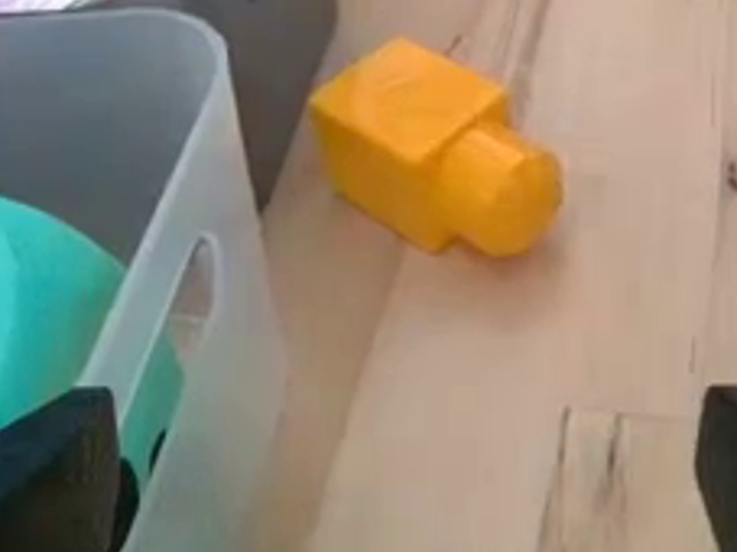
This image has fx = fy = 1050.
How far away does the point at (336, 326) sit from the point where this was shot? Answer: Depth: 24.4 cm.
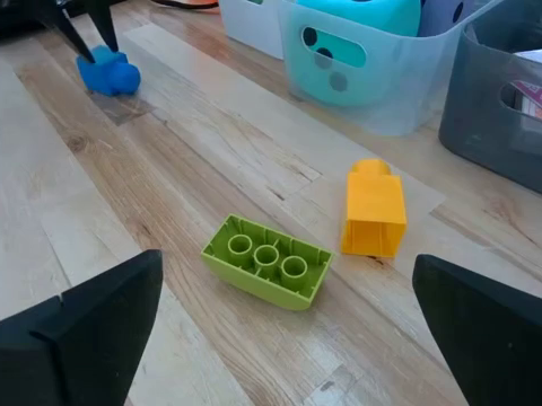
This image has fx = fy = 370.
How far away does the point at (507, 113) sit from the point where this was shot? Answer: Depth: 22.7 cm.
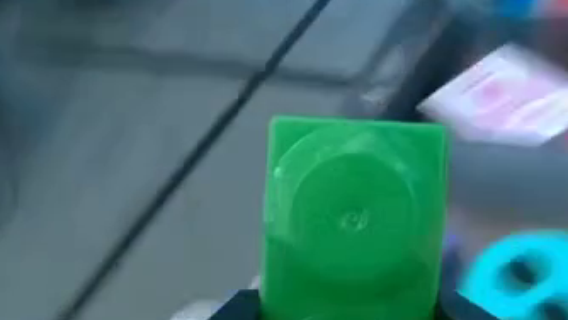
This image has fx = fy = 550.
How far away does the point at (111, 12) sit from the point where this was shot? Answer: Depth: 348.2 cm.
